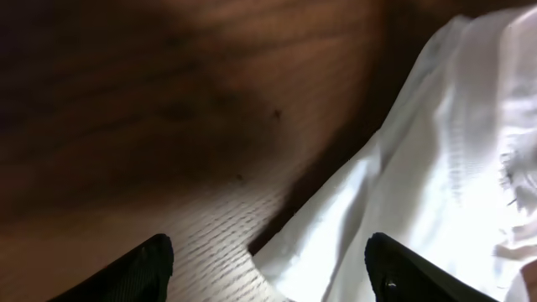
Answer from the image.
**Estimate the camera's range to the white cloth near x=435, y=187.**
approx. 16.2 cm

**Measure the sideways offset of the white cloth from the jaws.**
right 10.0 cm

